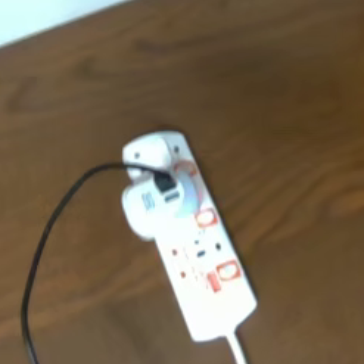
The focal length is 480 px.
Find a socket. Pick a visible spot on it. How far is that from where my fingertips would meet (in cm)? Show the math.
Where the fingertips would meet: at (172, 326), depth ≈ 9.5 cm
Socket: at (201, 262), depth ≈ 45.0 cm
Forward = object depth - fingertip depth = 45.0 - 9.5 = 35.5 cm
Right of the fingertips ≈ 2.6 cm
Down from the fingertips ≈ 7.0 cm
Straight-line distance = √(forward² + right² + down²) = √(35.5² + 2.6² + 7.0²) = 36.3 cm
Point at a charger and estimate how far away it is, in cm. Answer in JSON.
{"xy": [162, 201], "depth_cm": 44.3}
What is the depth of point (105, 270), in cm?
48.0
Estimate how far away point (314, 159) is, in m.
0.51
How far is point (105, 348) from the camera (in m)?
0.45
